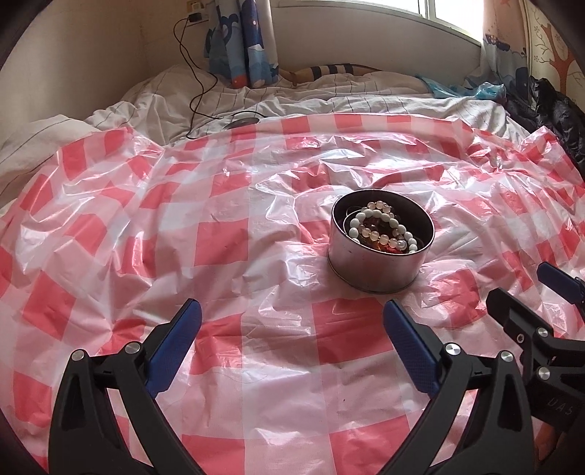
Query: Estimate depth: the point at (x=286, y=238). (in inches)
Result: Roughly 9.1 inches.
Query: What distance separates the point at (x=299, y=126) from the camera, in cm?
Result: It's roughly 43.7 centimetres from the lens.
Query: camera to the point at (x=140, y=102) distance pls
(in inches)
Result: Roughly 16.8 inches from the viewpoint.
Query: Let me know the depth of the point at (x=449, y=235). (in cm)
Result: It's 21.1 centimetres away.
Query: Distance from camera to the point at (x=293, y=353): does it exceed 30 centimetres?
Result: no
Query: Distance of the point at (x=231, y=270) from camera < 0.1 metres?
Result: no
